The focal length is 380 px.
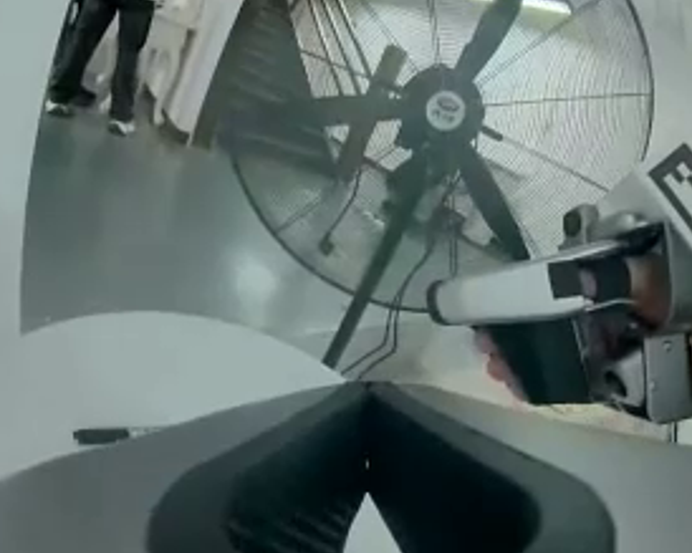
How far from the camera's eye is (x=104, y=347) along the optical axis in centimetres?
39.1

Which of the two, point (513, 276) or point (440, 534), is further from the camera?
point (513, 276)

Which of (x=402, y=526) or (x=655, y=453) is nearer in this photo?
(x=655, y=453)

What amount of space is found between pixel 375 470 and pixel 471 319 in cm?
10.4

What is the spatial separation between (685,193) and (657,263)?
4.3cm

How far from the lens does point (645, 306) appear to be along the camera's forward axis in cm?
18.4

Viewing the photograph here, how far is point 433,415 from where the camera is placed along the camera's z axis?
3.61 inches

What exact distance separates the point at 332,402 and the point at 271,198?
2.189 ft

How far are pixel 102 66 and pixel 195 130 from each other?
790 mm

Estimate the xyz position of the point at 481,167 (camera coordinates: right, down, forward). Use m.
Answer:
(0.236, -0.183, 0.620)

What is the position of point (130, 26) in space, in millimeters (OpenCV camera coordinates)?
(-1278, -1389, 1730)

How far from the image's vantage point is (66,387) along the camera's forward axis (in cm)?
32.7

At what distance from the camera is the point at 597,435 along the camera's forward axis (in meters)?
0.069

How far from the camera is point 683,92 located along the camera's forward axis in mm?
2161

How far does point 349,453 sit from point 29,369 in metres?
0.375

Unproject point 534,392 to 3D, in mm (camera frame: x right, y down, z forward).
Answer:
(114, 74, 222)

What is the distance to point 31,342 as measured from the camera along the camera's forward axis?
1.120 ft

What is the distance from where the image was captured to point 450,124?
1.798 ft

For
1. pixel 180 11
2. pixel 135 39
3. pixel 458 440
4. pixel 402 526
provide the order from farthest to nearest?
pixel 180 11 → pixel 135 39 → pixel 402 526 → pixel 458 440

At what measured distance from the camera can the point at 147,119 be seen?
7.686 feet

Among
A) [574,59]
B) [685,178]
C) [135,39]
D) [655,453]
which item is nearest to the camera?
[655,453]

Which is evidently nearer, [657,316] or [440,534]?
[440,534]

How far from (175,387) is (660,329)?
424 mm
